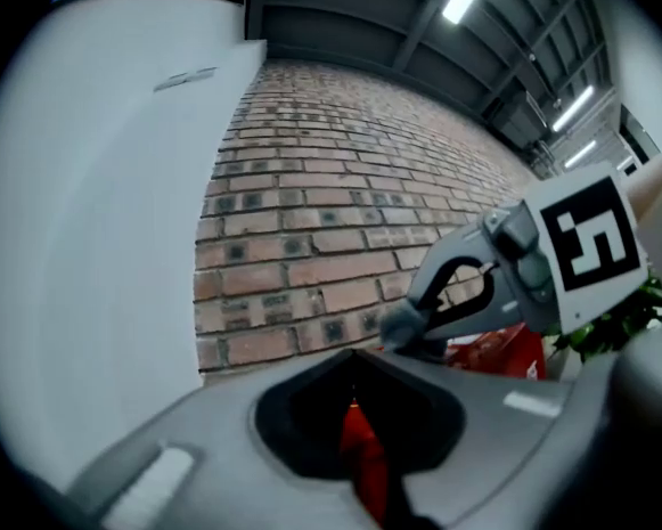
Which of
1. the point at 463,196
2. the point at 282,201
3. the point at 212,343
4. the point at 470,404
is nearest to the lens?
the point at 470,404

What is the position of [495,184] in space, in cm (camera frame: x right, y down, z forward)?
(99.3, -50.4, 72.7)

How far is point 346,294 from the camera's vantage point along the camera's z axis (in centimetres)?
32.6

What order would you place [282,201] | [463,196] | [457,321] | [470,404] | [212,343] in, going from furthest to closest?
[463,196], [282,201], [212,343], [457,321], [470,404]

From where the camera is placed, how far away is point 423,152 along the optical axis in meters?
0.600

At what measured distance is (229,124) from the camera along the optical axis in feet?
1.455

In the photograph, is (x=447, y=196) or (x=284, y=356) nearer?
(x=284, y=356)

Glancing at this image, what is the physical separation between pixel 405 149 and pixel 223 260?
716 millimetres

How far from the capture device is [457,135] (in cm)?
87.5

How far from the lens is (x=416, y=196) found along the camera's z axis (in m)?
0.472

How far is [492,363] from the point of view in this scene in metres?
0.114

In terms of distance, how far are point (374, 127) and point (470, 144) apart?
95.5 centimetres

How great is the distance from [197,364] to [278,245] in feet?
0.857

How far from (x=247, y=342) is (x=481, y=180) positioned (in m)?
1.182

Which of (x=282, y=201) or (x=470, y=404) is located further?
(x=282, y=201)

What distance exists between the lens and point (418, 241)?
0.409 m

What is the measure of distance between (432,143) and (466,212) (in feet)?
1.483

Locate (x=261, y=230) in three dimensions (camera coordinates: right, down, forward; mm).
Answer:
(-142, -69, 337)

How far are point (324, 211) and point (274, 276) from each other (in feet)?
0.600

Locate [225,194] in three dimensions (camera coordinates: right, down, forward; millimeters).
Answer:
(-245, -161, 350)

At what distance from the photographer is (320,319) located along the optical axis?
0.301 meters

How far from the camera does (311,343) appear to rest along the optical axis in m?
0.283
